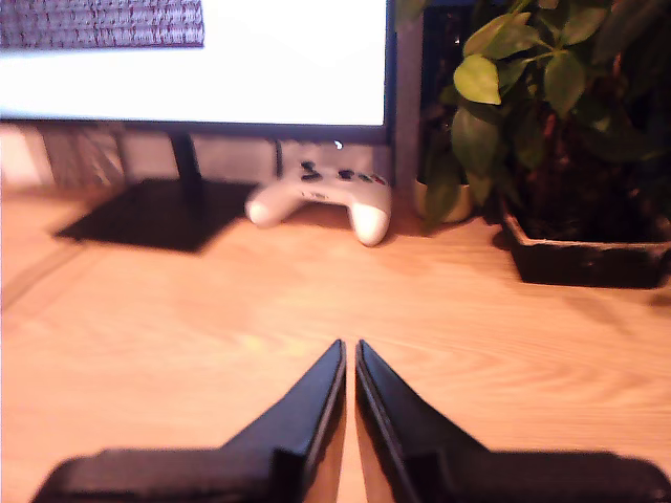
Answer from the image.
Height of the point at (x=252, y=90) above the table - 15.2cm
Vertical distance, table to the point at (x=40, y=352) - 0.0cm
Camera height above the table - 22.7cm
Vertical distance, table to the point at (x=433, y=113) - 11.1cm
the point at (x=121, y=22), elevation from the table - 20.7cm
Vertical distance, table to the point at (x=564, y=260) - 2.5cm
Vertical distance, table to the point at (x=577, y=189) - 5.5cm
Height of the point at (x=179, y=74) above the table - 16.4cm
